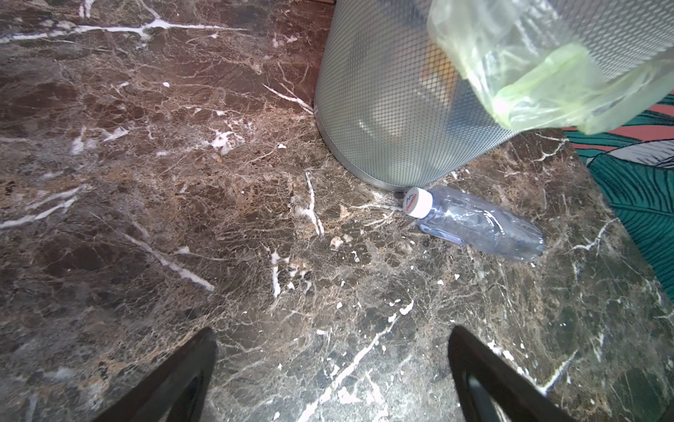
Ignoring perspective, the bigger of the bottle and the white cap seen at (x=417, y=204) is the bottle.
The white cap seen at (x=417, y=204) reaches the bottle seen at (x=455, y=216) after moving, by the camera's directions, 0.041 m to the right, 0.012 m down and 0.002 m back.
